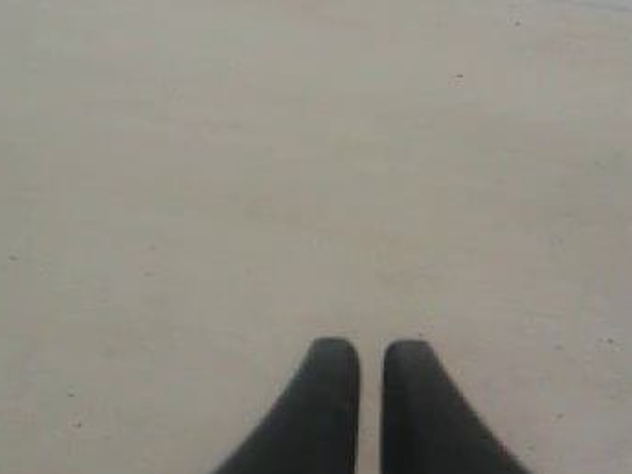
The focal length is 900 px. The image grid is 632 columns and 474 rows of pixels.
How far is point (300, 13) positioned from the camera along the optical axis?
0.57 meters

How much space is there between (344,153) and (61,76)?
16.1 cm

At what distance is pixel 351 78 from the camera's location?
0.52 m

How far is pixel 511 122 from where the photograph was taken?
0.49 meters

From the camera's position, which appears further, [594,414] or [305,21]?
[305,21]

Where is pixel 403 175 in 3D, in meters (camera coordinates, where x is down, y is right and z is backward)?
(-0.030, 0.043, -0.443)

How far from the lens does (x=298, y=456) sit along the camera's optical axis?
0.09m

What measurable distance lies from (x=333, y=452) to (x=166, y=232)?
31.9 centimetres

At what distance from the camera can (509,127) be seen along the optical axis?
1.591 ft

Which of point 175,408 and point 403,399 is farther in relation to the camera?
point 175,408

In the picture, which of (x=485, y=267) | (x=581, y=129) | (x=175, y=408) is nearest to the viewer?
(x=175, y=408)

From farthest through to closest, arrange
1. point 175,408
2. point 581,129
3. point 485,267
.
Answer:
1. point 581,129
2. point 485,267
3. point 175,408

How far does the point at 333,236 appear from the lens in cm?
40.1

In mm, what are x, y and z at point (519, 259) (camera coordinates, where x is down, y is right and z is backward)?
(10, 90, -397)

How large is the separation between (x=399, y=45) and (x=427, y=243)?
19.3 centimetres

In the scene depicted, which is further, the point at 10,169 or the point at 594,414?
the point at 10,169

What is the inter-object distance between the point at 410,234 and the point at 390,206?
22 mm

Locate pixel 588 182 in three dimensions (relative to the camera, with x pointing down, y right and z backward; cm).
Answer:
(-2.7, 13.9, -45.0)

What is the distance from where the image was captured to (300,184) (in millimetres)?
431

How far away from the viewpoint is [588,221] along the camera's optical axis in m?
0.42

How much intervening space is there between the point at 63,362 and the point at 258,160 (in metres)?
0.15

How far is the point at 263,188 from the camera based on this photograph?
1.400ft

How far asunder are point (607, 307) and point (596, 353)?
3.0 centimetres
